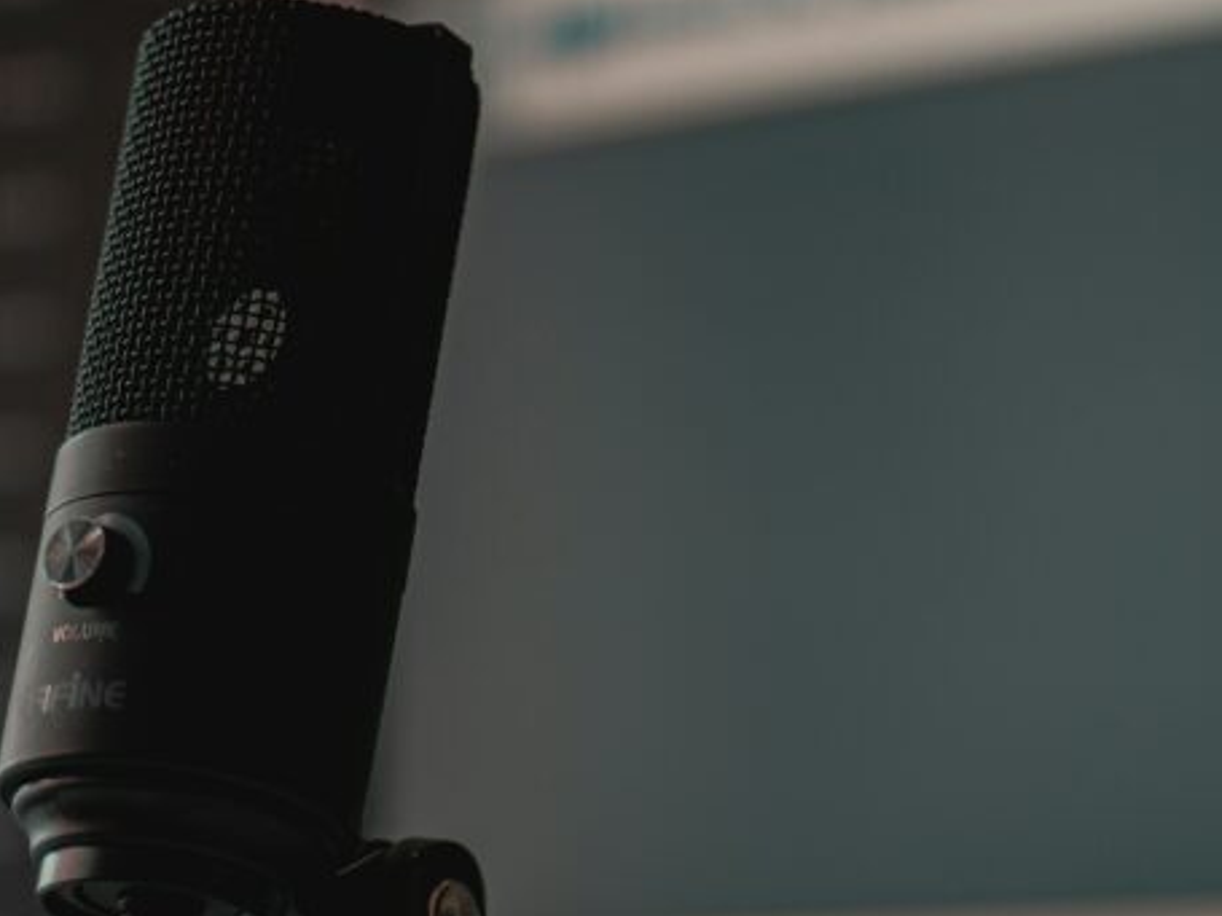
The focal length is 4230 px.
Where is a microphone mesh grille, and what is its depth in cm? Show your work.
Pixel: (280, 226)
Edges: (226, 423), (337, 12)
Apparent size = sqrt((337 - 226)^2 + (423 - 12)^2) = 426 px
True size ≈ 6.6 cm
Distance = focal length * true size / apparent size = 4230 * 6.6 / 426 = 65.5 cm
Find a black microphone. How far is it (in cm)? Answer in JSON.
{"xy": [237, 471], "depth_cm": 64.4}
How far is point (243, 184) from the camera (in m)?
0.652
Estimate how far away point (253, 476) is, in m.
0.644
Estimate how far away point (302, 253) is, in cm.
65.0
